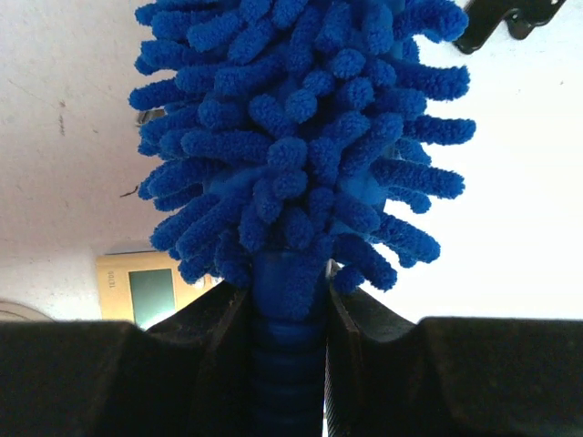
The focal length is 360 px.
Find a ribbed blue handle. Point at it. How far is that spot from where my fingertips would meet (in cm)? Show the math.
Where the fingertips would meet: at (287, 261), depth ≈ 14.9 cm
Ribbed blue handle: at (288, 355), depth ≈ 10.0 cm
Ahead = object depth - fingertip depth = 10.0 - 14.9 = -4.9 cm
Right of the fingertips ≈ 0.1 cm
Down from the fingertips ≈ 2.1 cm
Total distance = √(ahead² + right² + down²) = √((-4.9)² + 0.1² + 2.1²) = 5.3 cm
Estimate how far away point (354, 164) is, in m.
0.098
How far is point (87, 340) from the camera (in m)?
0.033
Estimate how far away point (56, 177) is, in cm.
19.4
